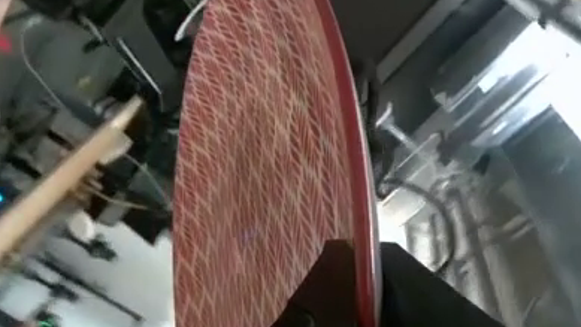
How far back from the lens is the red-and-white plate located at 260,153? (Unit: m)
0.168 m
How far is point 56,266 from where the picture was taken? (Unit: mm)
3827 mm
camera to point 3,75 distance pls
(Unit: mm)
3121 mm
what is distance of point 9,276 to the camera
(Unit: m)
3.325 m
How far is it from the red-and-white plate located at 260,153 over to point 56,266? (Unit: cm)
413.7 cm
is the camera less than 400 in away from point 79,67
Yes
